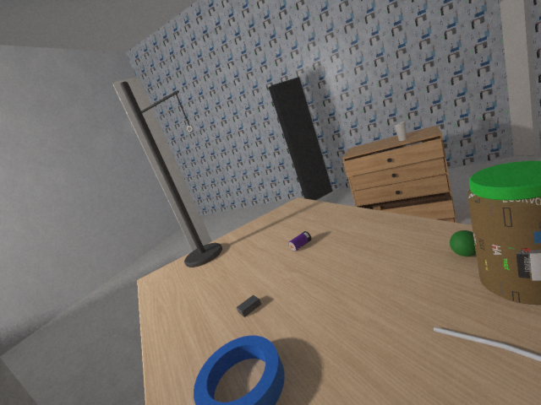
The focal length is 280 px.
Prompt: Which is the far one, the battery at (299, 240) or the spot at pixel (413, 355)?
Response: The battery at (299, 240)

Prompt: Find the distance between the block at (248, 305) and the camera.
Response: Around 46.9cm

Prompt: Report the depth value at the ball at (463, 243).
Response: Around 40.3cm

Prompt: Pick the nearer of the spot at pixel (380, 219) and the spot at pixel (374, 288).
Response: The spot at pixel (374, 288)

